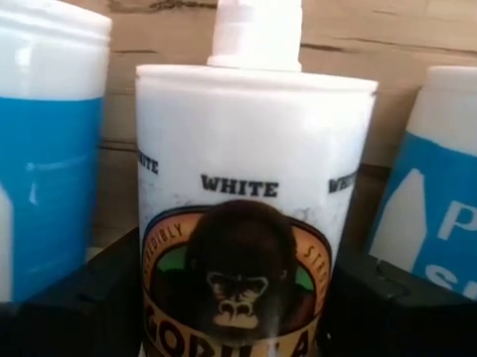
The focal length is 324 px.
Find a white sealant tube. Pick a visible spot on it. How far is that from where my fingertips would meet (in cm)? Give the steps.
Where the fingertips would meet: at (227, 233), depth ≈ 10.9 cm
White sealant tube: at (254, 199), depth ≈ 5.6 cm
Forward = object depth − fingertip depth = 5.6 − 10.9 = -5.3 cm
Right of the fingertips ≈ 0.0 cm
Down from the fingertips ≈ -1.5 cm
Distance = √(forward² + right² + down²) = √((-5.3)² + 0.0² + (-1.5)²) = 5.5 cm
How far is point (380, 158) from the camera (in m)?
0.10
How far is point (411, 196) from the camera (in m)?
0.08
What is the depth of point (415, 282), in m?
0.07
